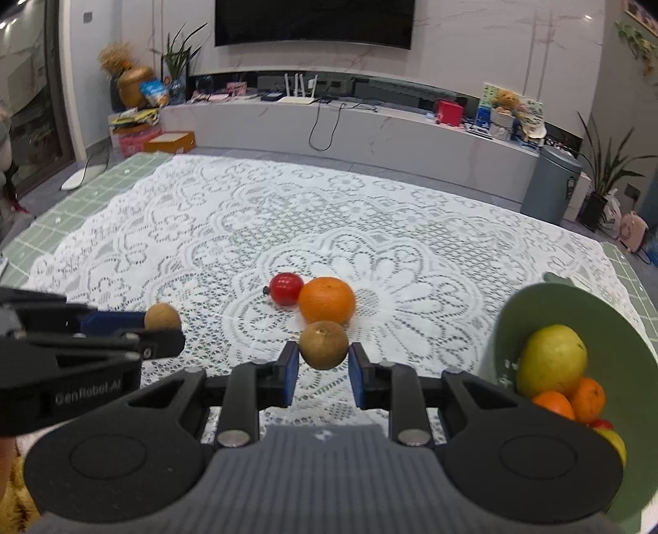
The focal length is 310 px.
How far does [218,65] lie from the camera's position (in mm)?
1669

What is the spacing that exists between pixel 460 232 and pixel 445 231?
2.5 centimetres

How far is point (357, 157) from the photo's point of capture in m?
1.626

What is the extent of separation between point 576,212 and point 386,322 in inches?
73.50

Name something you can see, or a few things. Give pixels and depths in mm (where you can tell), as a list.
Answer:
- green bowl (617, 328)
- small brown round fruit (323, 345): 143 mm
- yellow-green fruit (551, 362): 181 mm

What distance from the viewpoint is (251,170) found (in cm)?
52.3

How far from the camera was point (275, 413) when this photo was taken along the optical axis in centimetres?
20.5

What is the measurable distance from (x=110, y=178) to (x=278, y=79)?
1561 millimetres

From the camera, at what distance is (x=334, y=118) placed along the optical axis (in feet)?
4.982

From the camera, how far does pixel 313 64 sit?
1.548m

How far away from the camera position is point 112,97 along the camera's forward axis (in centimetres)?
172.7

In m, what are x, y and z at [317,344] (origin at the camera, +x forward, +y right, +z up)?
(0.143, -0.004, -0.032)

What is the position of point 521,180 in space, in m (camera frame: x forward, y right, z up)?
(1.406, 1.098, 0.534)

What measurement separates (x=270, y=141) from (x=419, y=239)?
1.582 m

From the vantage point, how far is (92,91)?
1.682 metres

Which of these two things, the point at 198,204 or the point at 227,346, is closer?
the point at 227,346

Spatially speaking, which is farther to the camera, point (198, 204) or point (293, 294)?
point (198, 204)

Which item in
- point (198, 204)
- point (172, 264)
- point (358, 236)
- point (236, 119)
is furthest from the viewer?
point (236, 119)
